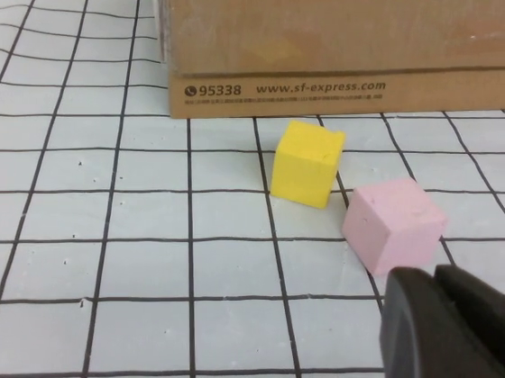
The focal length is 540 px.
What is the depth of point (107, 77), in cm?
42.6
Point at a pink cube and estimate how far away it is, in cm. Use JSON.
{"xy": [392, 224], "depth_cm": 27.0}
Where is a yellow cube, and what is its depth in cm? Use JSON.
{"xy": [307, 163], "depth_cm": 30.6}
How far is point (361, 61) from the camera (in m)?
0.366
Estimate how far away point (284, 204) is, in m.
0.327
